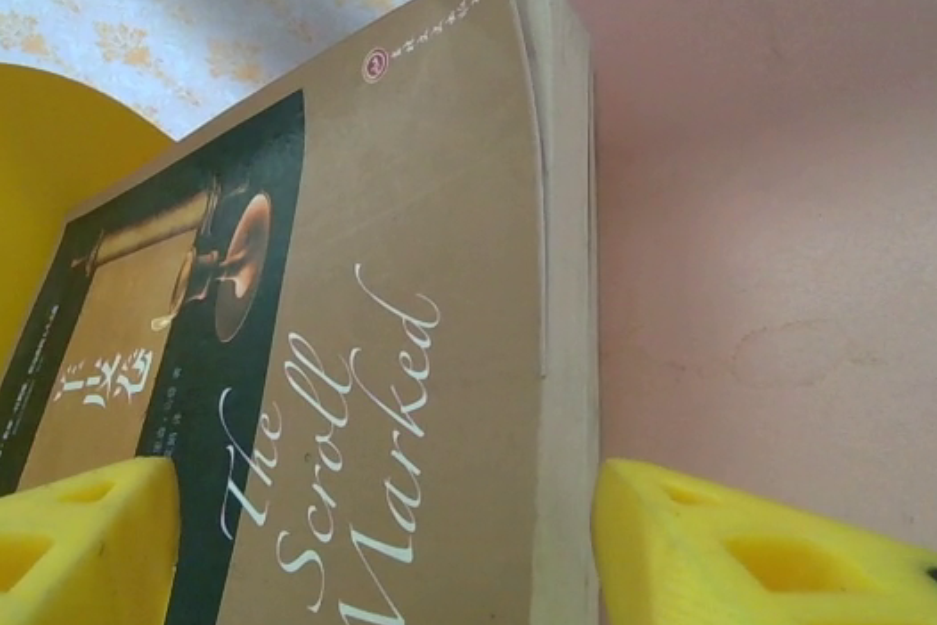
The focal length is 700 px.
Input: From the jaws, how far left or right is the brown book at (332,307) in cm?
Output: left 1 centimetre
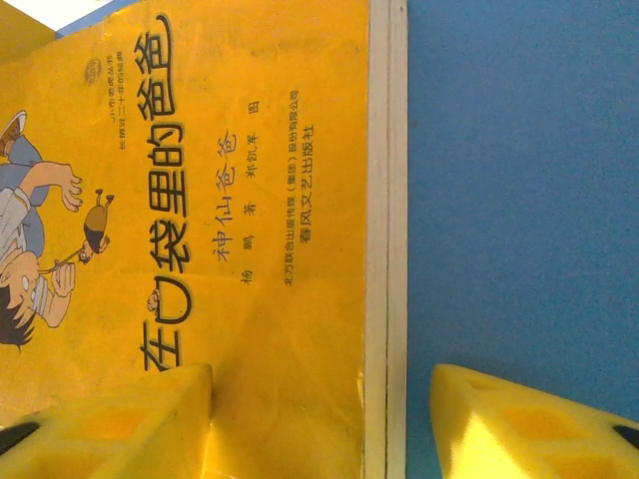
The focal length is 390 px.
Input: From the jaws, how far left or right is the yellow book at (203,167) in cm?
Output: left 3 centimetres
